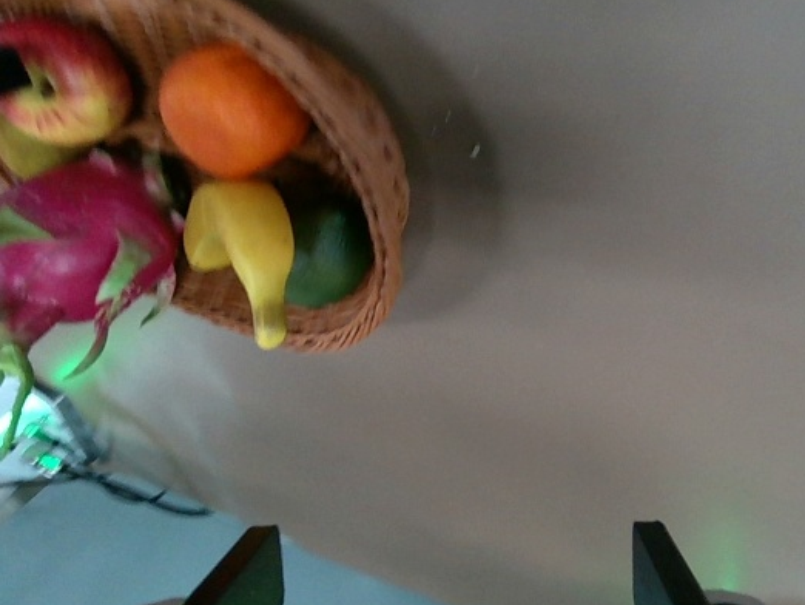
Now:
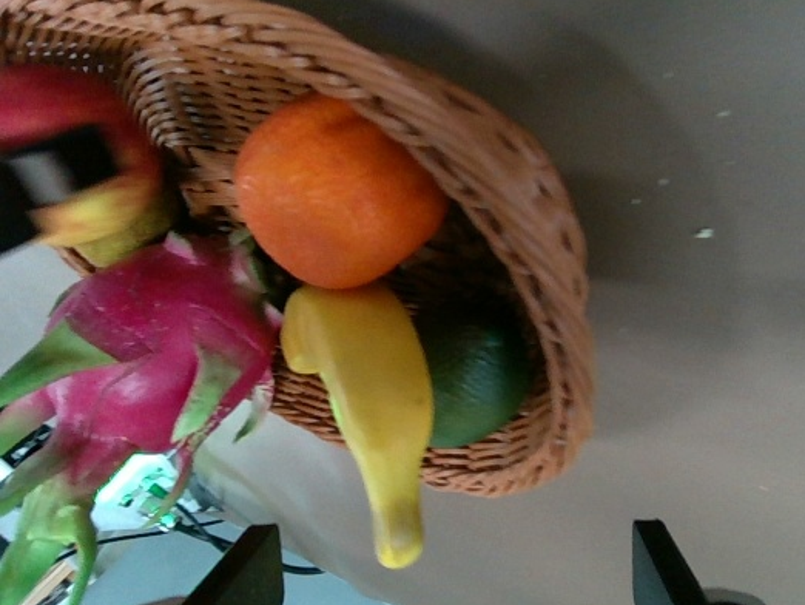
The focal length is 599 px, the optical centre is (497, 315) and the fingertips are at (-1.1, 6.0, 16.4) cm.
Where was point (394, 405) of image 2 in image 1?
[267, 244]
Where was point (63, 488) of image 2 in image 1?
[5, 332]
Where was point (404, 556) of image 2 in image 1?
[275, 338]
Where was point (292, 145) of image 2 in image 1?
[201, 72]
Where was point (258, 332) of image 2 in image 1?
[165, 231]
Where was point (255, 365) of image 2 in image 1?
[162, 257]
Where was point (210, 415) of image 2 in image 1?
[125, 290]
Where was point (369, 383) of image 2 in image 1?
[250, 227]
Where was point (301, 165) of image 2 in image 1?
[207, 85]
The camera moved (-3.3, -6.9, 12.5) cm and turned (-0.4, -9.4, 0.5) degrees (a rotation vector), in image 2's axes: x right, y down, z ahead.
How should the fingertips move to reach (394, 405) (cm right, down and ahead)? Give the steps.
In image 1: (267, 244)
Lens distortion: small
With the camera's turn undone = (267, 244) rotated by (0.4, 9.4, -0.5) degrees = (373, 245)
Parallax in y = 245 - 405 = -160 px
Pixels from centre = 245 - 315 = -70 px
Depth = (focal length * move down - pixels from centre * move ahead) / parallax = (599 * (-6.9) - (-70) * 12.5) / (-160) = (-4133.1 - (-875)) / (-160) = -3258.1 / (-160) = 20.4 cm
Right of the camera = (x - centre x) * depth / focal length = (394 - 497) * 20.4 / 599 = -3.5 cm
Down from the camera = (y - centre y) * depth / focal length = (405 - 315) * 20.4 / 599 = 3.1 cm
Offset = (right, down, depth) - fingertips = (-3.5, 3.1, 20.4) - (-1.1, 6.0, 16.4) = (-2.4, -2.9, 4.0) cm
Would the fingertips close on that exact spot? no
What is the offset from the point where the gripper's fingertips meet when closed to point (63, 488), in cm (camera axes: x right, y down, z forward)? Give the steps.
In image 1: (5, 332)
Lens distortion: small
With the camera's turn undone = (5, 332) rotated by (0.4, 9.4, -0.5) degrees = (151, 330)
Parallax in y = 330 - 488 = -158 px
Pixels from centre = 330 - 315 = 15 px
Depth = (focal length * move down - pixels from centre * move ahead) / parallax = (599 * (-6.9) - 15 * 12.5) / (-158) = (-4133.1 - 187.5) / (-158) = -4320.6 / (-158) = 27.3 cm
Right of the camera ~ -20.0 cm
Down from the camera ~ 8.0 cm
Offset = (right, down, depth) - fingertips = (-20.0, 8.0, 27.3) - (-1.1, 6.0, 16.4) = (-18.9, 2.0, 10.9) cm
Would the fingertips close on that exact spot? no
